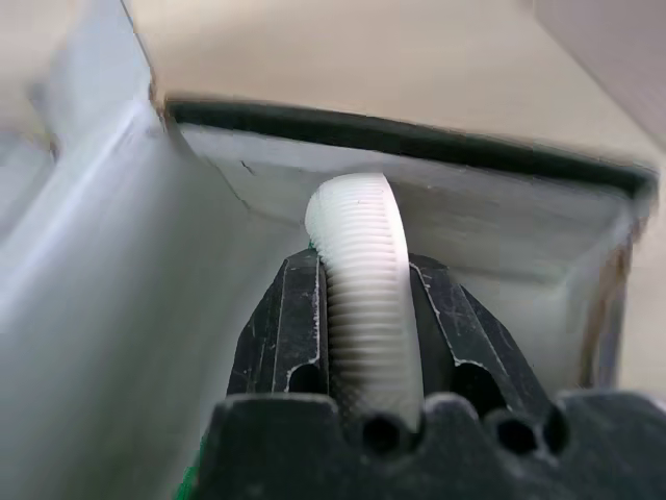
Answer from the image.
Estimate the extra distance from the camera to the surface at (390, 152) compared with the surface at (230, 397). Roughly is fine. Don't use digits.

Three centimetres

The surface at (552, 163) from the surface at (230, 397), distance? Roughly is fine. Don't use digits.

Seven centimetres

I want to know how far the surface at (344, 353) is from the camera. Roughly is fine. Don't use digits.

Seven centimetres

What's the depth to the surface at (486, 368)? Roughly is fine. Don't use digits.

Six centimetres

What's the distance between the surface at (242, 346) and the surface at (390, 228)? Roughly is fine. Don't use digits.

Four centimetres

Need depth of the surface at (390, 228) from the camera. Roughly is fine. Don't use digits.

Eight centimetres

